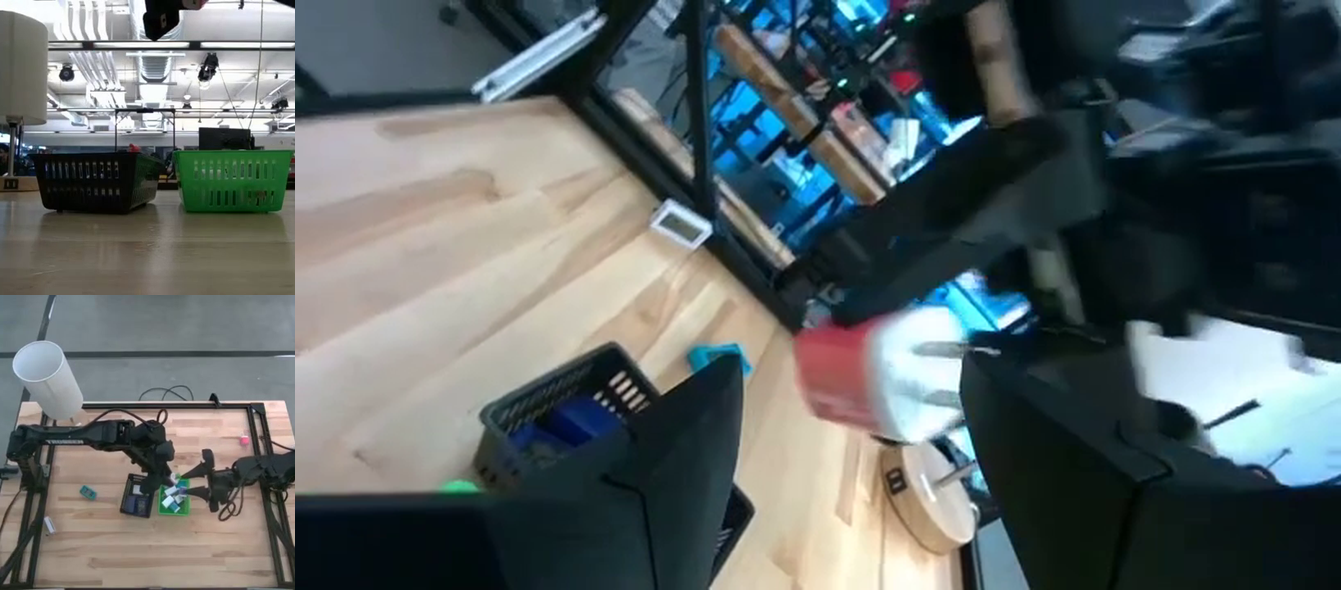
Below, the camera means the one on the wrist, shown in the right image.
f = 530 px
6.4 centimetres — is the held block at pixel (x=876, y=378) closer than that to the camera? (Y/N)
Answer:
N
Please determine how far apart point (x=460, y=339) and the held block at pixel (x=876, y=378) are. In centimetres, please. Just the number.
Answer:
33.1
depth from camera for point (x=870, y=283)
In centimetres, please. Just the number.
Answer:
14.1
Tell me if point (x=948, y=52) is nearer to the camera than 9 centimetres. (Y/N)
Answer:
N
